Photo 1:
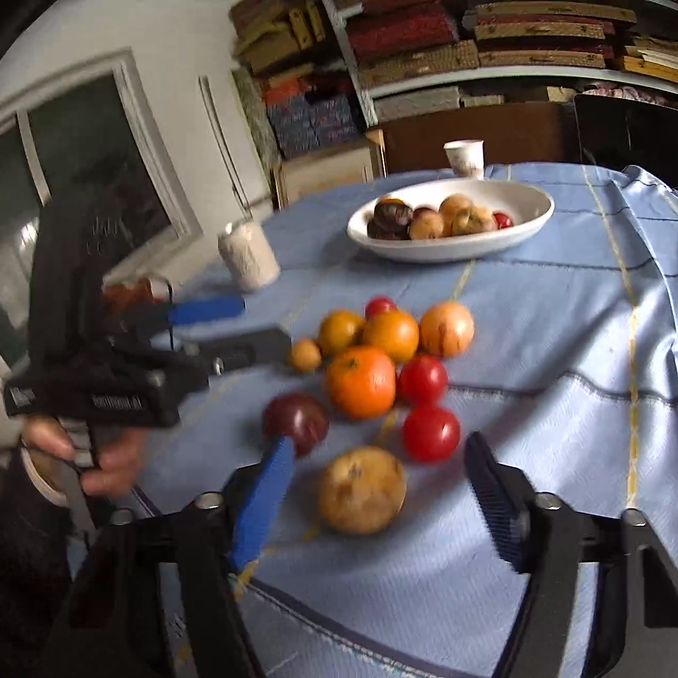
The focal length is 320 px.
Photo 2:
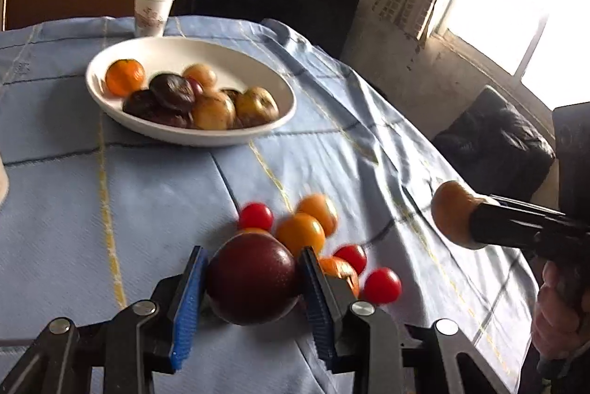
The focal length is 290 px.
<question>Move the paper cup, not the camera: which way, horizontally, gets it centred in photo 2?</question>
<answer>right</answer>
